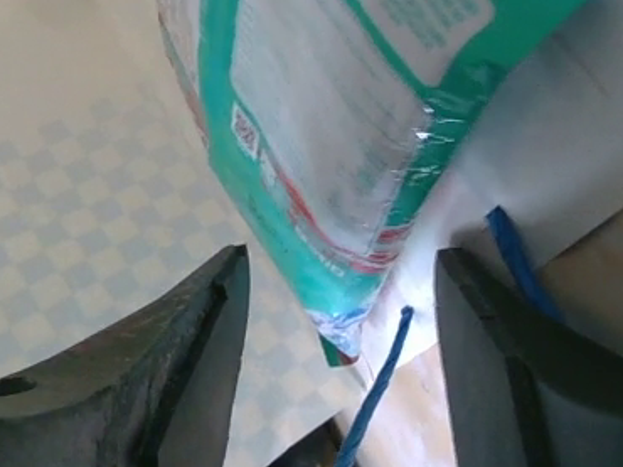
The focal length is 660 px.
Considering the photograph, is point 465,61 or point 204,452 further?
point 204,452

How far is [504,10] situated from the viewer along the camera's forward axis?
78mm

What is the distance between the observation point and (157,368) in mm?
87

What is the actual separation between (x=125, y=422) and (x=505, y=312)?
0.195ft

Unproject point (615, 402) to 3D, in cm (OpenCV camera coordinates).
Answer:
(3.1, 1.7, 6.7)

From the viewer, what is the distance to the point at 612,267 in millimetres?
96

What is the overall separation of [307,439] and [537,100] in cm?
33.4

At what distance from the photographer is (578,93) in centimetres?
8.5

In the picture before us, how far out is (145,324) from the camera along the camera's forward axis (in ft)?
0.332

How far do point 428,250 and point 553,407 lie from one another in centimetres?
8.6

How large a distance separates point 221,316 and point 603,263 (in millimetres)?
64

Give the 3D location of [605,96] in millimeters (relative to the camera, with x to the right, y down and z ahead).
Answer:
(38, -17, 81)

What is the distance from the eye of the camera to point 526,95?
0.096m

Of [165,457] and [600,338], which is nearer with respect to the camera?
[165,457]

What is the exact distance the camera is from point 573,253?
0.342 ft

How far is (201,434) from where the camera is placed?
0.105m

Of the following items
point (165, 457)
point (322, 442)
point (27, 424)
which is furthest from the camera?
point (322, 442)

